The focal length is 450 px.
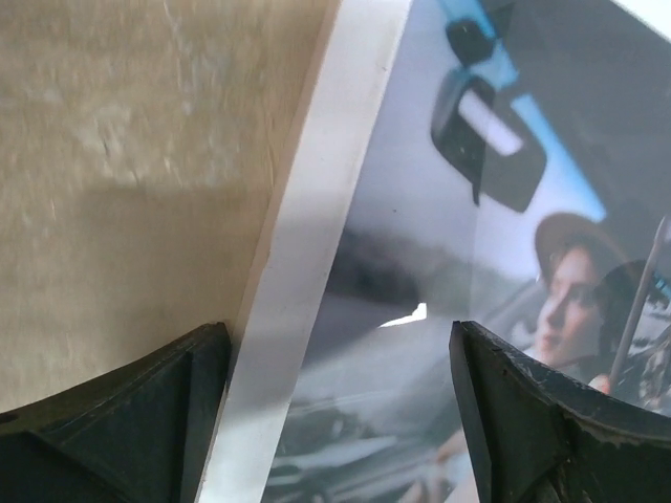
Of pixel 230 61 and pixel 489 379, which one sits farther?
pixel 230 61

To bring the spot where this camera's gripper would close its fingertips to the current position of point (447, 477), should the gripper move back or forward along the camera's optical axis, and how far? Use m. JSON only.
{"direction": "forward", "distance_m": 0.038}

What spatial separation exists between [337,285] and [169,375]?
6.6 centimetres

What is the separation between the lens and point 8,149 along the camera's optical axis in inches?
4.98

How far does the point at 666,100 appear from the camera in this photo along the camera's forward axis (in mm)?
179

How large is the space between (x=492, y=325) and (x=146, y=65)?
151mm

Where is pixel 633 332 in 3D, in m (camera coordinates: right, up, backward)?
(0.141, -0.038, -0.202)

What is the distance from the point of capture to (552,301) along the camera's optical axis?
184mm

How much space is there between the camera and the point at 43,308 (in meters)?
0.137

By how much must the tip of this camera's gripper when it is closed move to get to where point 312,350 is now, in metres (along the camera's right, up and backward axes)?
(-0.010, -0.008, -0.010)

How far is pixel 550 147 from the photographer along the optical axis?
0.169 metres

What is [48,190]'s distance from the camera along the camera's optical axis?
5.16 inches

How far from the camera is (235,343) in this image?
0.151 meters

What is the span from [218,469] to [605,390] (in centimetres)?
17.5

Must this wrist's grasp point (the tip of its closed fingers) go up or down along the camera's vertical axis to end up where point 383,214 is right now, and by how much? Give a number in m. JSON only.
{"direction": "up", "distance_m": 0.039}

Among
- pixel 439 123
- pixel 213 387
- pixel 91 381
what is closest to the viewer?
pixel 91 381

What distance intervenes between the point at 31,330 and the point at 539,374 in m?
0.141

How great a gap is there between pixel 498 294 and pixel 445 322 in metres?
0.025

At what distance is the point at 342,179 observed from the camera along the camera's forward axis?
0.482 ft

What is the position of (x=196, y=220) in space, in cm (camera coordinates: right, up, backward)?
(-4.3, 1.0, -14.4)

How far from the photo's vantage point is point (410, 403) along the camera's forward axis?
6.86 inches

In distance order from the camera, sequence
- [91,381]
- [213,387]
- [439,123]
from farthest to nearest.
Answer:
[439,123] > [213,387] > [91,381]

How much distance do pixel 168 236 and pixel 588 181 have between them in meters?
0.161

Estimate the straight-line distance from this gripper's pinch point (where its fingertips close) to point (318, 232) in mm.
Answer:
34

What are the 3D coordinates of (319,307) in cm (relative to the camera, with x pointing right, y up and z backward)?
(-0.5, -1.9, -15.6)

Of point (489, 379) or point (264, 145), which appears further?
point (264, 145)
